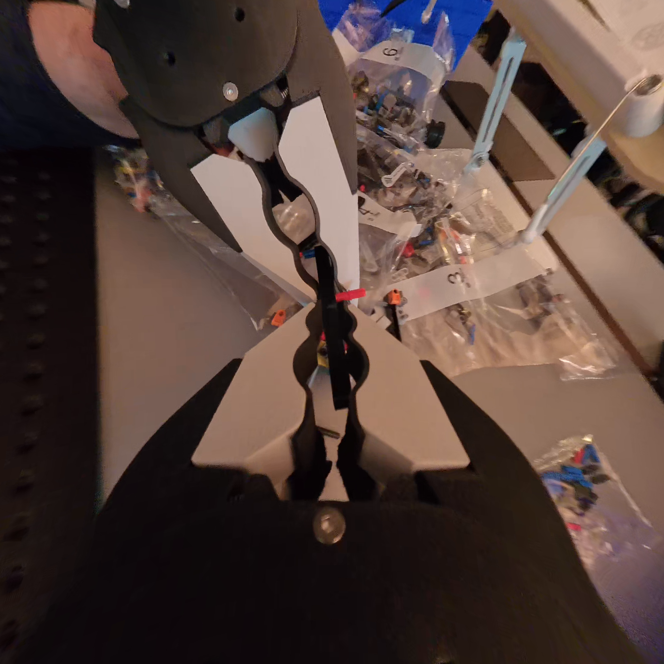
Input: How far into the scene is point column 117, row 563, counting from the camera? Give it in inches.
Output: ~1.9 in
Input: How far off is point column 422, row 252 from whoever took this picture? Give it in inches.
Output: ~12.0 in
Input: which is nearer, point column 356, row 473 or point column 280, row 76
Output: point column 280, row 76
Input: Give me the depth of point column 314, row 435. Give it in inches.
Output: ~8.4 in
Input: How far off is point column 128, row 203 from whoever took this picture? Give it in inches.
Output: ~10.5 in
